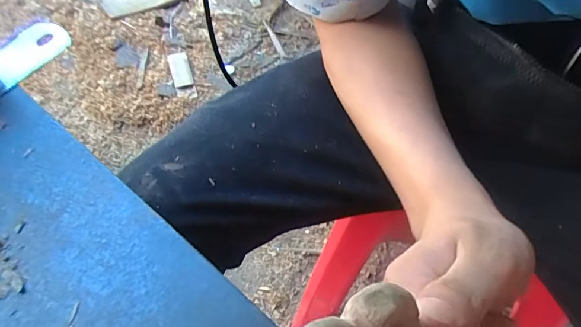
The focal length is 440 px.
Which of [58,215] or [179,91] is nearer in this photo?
[58,215]

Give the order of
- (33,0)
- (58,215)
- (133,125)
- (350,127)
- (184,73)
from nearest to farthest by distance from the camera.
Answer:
(58,215), (350,127), (133,125), (184,73), (33,0)

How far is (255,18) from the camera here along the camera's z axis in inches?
63.64

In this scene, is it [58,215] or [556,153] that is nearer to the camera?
[58,215]

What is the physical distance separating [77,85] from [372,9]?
126.7 centimetres

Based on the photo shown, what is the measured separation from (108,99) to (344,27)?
118.6cm

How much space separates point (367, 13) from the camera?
1.243 feet

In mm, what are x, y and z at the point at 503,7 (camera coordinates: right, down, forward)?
(146, -107, 300)

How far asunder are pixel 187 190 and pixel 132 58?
4.302 ft

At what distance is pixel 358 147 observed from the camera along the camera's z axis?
1.366 feet

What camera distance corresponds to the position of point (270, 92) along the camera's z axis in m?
0.416

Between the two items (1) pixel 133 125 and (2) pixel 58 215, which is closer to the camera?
(2) pixel 58 215

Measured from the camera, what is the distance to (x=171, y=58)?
1.498 meters

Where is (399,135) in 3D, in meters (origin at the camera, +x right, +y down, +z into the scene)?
(0.080, -0.021, 0.320)

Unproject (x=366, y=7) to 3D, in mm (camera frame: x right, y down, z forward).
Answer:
(64, -133, 373)

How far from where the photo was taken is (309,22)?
1.556 metres

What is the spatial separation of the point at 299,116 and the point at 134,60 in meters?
1.284

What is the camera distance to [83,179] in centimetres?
14.7

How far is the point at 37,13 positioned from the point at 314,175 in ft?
6.821

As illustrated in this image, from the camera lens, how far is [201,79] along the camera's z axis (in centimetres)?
138.4

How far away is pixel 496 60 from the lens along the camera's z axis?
0.355 m

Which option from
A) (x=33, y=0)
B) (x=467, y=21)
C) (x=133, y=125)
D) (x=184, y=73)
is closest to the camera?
(x=467, y=21)

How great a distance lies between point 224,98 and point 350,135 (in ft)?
0.416
